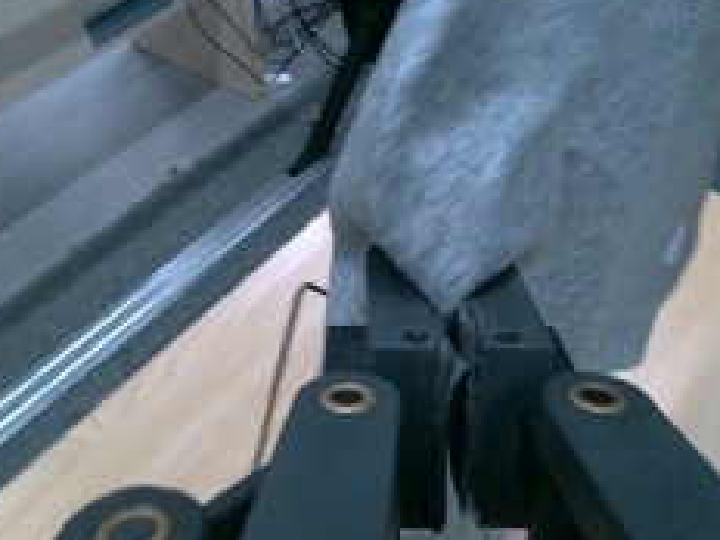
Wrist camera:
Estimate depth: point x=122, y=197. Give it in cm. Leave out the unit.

156.0

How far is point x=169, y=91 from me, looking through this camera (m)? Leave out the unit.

1.831

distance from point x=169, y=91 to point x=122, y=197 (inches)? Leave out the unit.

16.6

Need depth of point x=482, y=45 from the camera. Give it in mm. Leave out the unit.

95

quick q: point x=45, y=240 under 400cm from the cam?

yes

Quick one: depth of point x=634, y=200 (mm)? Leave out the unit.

154

